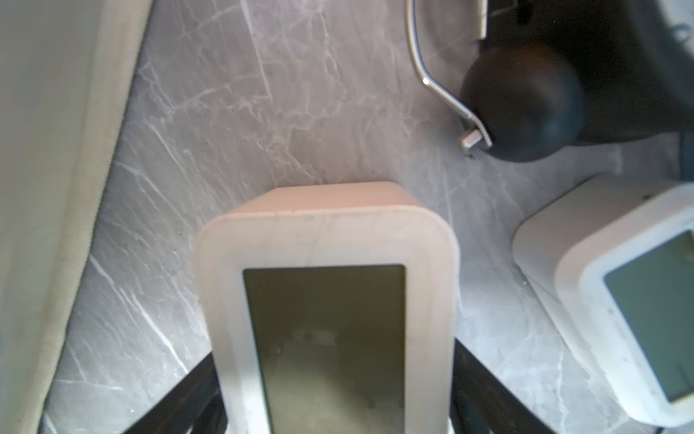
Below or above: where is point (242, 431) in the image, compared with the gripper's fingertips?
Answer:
below
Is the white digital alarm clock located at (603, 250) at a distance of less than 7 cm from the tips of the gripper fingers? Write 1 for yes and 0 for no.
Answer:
0
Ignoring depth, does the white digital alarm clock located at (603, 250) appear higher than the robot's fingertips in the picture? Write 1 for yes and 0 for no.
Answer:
1
